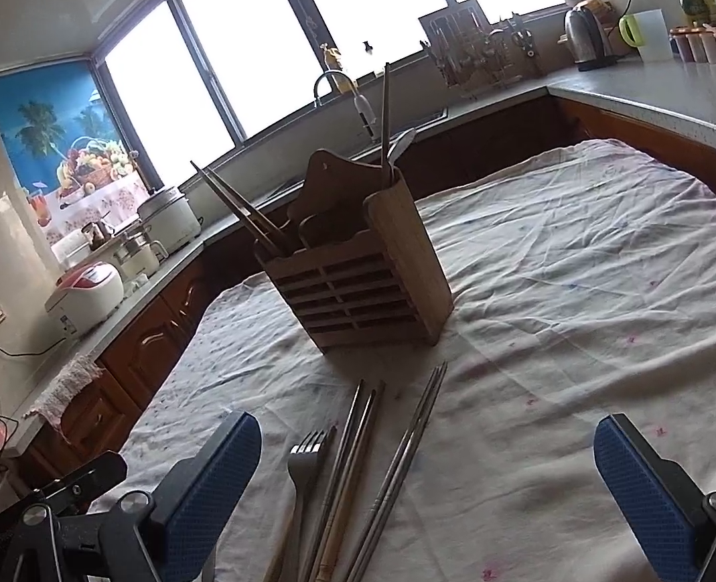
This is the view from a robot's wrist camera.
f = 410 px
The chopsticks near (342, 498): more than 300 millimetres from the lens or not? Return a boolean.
false
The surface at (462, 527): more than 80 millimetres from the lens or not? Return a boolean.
true
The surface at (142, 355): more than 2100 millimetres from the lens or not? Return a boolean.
false
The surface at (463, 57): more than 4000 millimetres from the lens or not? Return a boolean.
false
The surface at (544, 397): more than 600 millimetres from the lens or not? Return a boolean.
false
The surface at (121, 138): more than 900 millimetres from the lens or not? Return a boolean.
true
